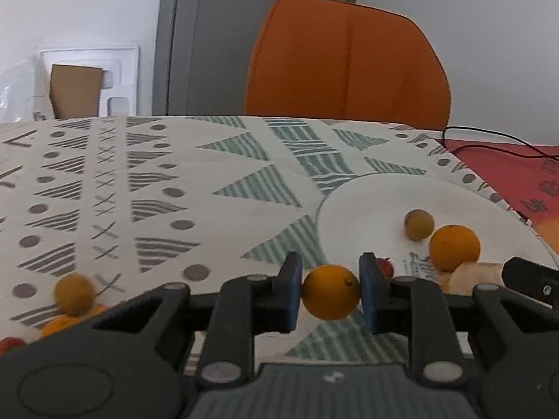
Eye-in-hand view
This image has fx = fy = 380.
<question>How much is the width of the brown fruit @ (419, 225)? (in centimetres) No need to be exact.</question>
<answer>approx. 3 cm</answer>
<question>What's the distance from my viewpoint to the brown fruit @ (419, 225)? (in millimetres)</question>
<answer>approx. 316 mm</answer>
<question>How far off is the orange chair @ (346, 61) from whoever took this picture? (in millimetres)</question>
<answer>approx. 795 mm</answer>
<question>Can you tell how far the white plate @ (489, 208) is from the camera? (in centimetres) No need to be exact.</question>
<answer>approx. 34 cm</answer>
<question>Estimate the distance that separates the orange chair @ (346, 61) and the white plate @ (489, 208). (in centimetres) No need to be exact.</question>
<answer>approx. 54 cm</answer>
